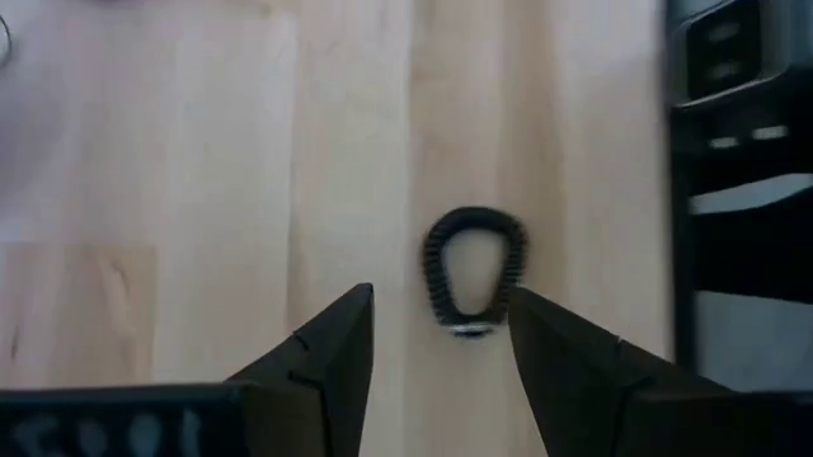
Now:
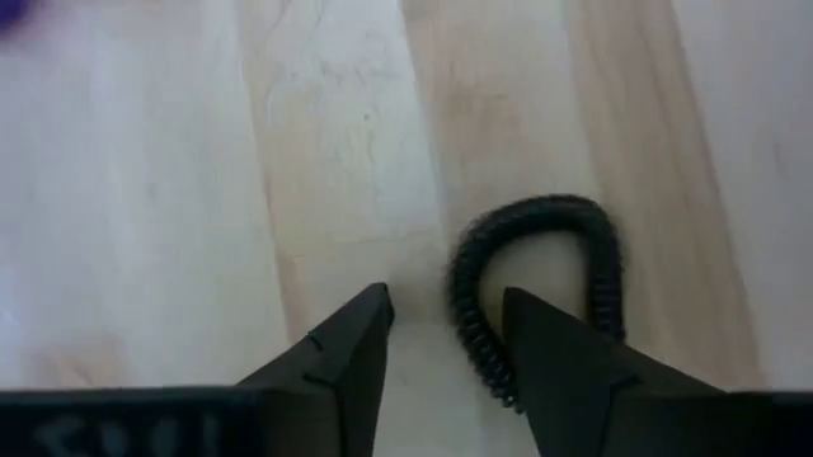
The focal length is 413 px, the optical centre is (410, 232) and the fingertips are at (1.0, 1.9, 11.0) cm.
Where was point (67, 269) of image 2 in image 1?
[125, 190]
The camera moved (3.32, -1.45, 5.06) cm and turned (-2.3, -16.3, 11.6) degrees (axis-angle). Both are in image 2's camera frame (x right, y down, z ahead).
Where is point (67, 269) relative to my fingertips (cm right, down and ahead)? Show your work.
In image 1: (125, 190)
Lens distortion: small
Without the rotation = (125, 190) rotated by (2.3, 16.3, -11.6) degrees = (269, 220)
Disparity in x = 269 − 67 = 202 px
Pixels from centre = 269 − 410 = -141 px
Depth = (focal length × move right − pixels from centre × move ahead) ÷ disparity = (413 × 3.32 − (-141) × 5.06) ÷ 202 = (1371.16 − (-713.46)) ÷ 202 = 2084.62 ÷ 202 = 10.3 cm
Right of the camera ≈ -8.7 cm
Down from the camera ≈ 1.0 cm
Offset = (right, down, depth) − fingertips = (-8.7, 1.0, 10.3) − (1.0, 1.9, 11.0) = (-9.7, -0.9, -0.7) cm
If I closed now, would that point be between the fingertips? no
